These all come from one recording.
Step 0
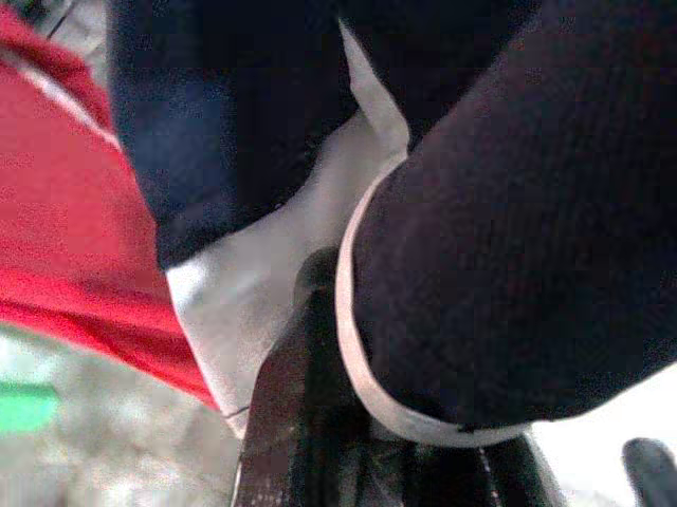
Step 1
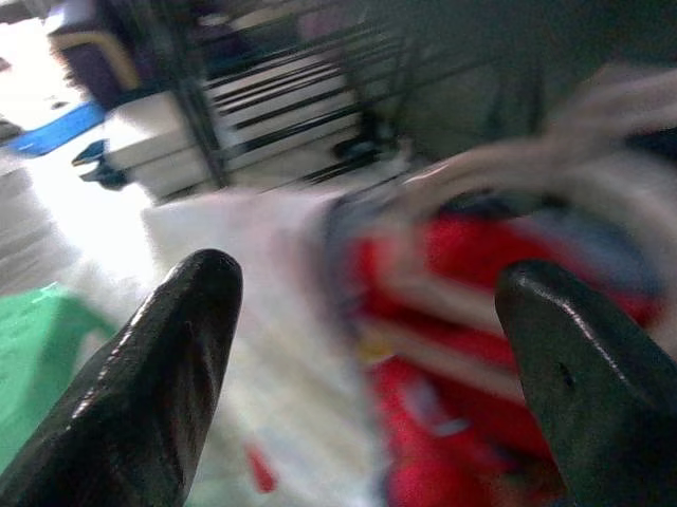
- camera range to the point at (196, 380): 7.1 cm
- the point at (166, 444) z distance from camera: 6.2 cm
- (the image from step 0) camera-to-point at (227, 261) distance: 9.5 cm
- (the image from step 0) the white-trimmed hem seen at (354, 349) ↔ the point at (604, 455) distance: 69.3 cm
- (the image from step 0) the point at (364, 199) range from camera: 6.6 cm
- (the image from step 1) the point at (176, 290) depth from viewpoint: 7.6 cm
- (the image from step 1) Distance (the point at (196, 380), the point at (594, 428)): 6.4 cm
